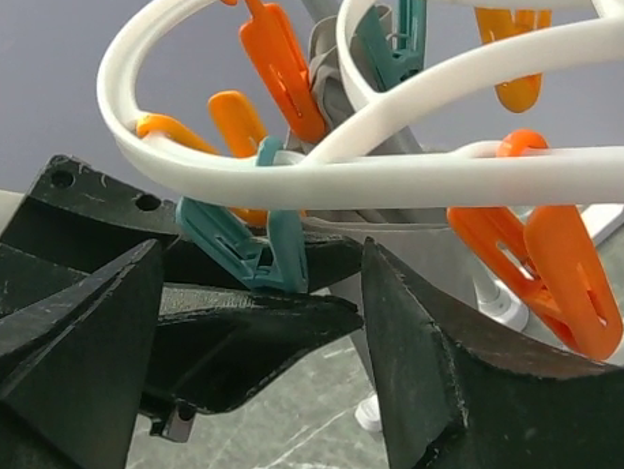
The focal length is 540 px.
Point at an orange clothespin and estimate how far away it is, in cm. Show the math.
Pixel: (545, 256)
Edge pixels: (517, 294), (585, 227)
Size in the image = sqrt((585 - 517)**2 + (294 - 227)**2) = 95 px
Physical size ~ 2.5 cm
Depth = focal length * physical size / size in the image = 540 * 2.5 / 95 = 14.2 cm
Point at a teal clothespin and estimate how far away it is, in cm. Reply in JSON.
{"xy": [397, 63], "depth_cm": 18.2}
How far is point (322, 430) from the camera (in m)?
0.597
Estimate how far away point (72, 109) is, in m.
0.766
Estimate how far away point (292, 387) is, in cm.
65.7
